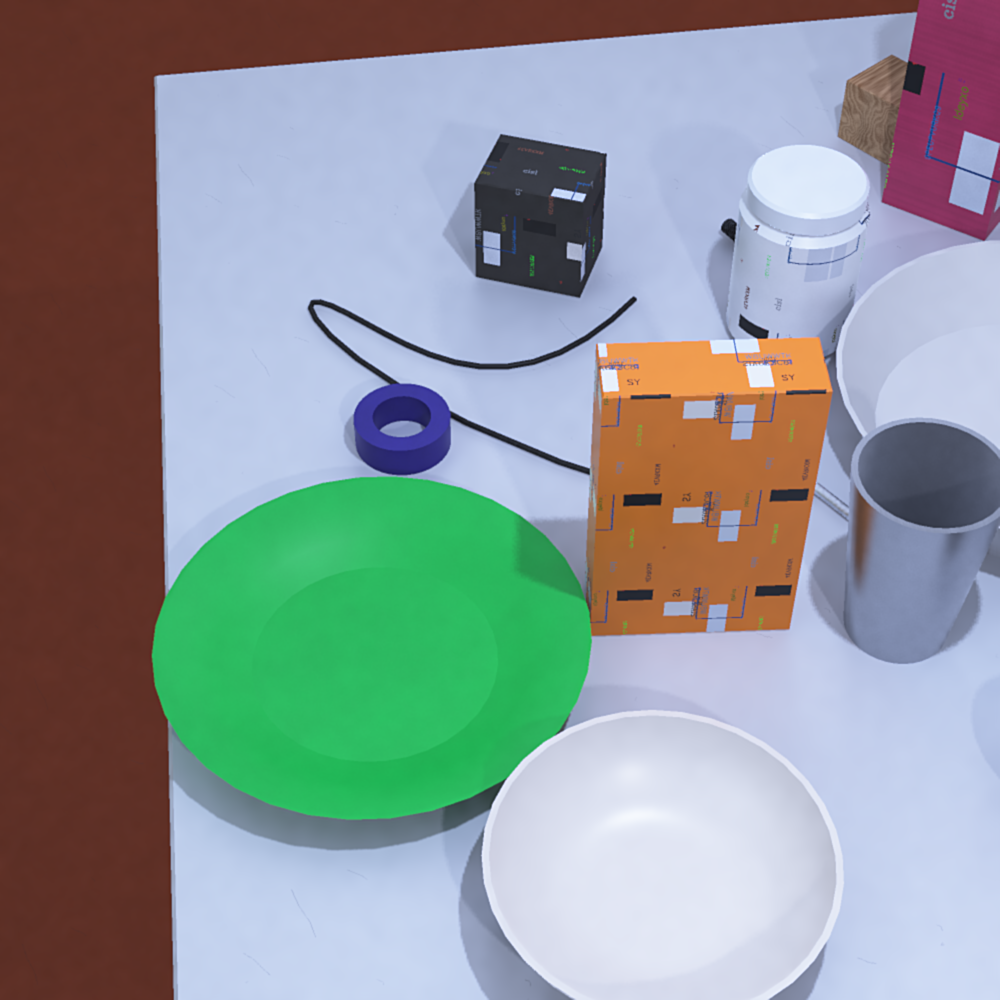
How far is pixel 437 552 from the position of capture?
3.004 feet

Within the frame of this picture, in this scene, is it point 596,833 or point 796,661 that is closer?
point 596,833

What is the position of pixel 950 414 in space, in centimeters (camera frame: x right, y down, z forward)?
(25.1, -4.8, 99.1)

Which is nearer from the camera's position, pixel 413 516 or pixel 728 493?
pixel 728 493

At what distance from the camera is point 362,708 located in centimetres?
85.3

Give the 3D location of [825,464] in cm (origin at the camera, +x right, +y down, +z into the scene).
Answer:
(17.7, -1.9, 97.0)

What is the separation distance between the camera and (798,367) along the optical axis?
781 mm

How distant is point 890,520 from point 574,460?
0.224 m

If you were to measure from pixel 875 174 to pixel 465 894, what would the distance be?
1.927 feet

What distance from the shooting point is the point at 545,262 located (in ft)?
3.458

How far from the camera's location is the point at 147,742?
5.538ft

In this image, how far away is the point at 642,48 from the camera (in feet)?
4.105

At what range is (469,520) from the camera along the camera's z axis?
91.7cm

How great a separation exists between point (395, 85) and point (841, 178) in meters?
0.377

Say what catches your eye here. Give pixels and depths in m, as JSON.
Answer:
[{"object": "box", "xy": [539, 215], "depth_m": 1.030}]

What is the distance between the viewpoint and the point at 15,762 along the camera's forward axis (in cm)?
167.3

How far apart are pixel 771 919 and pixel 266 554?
1.030 feet

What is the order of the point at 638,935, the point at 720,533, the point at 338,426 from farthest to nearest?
the point at 338,426
the point at 720,533
the point at 638,935
